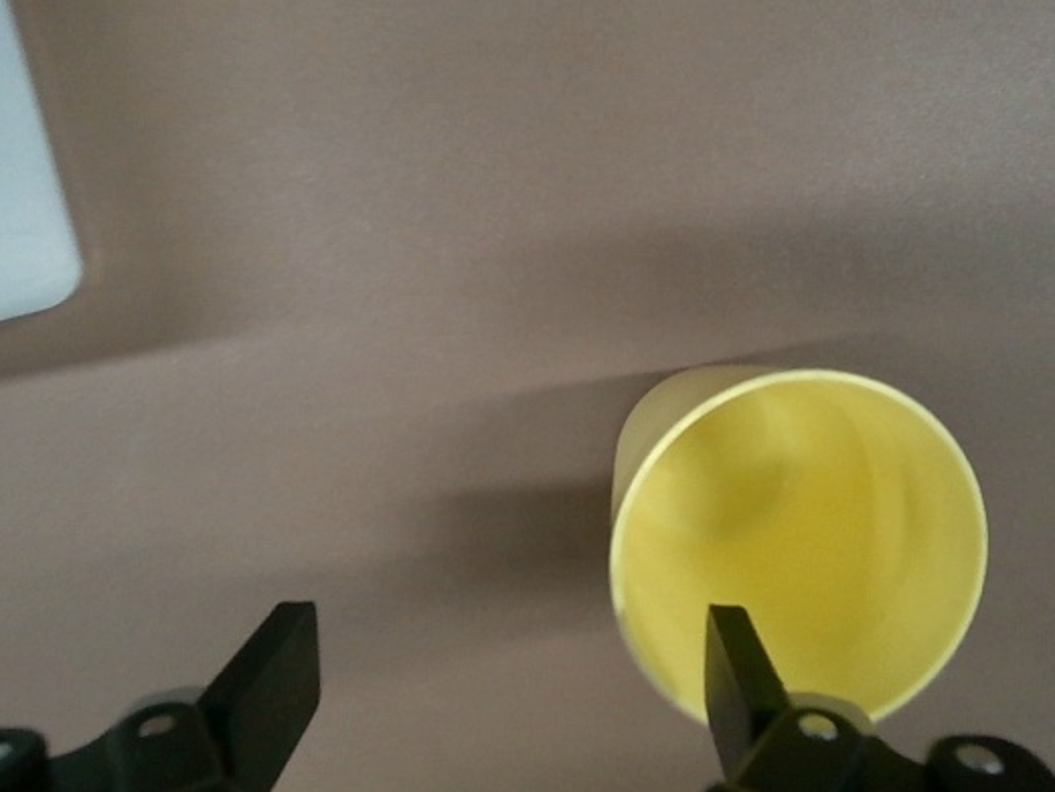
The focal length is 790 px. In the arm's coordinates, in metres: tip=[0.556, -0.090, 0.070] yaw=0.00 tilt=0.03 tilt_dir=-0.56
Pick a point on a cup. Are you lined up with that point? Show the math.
Cup: at (806, 499)
Going straight down, the gripper lands at: (518, 547)
Offset right in the picture ~ 0.083 m
Offset up in the picture ~ 0.016 m
Picture right, in the arm's axes = (cos(yaw), sin(yaw)) = (cos(0.00), sin(0.00)) = (1.000, 0.000)
Picture up, in the arm's axes = (-sin(yaw), cos(yaw)) = (0.000, 1.000)
Move = offset right * picture right + offset up * picture up = 0.083 * (1.000, 0.000) + 0.016 * (0.000, 1.000) = (0.083, 0.016) m
Goal = tip + move = (0.556, -0.090) + (0.083, 0.016) = (0.639, -0.074) m
Distance to move = sqrt(0.083**2 + 0.016**2) = 0.085 m
Lined up (within 0.02 m)? 0.085 >= 0.02, so no
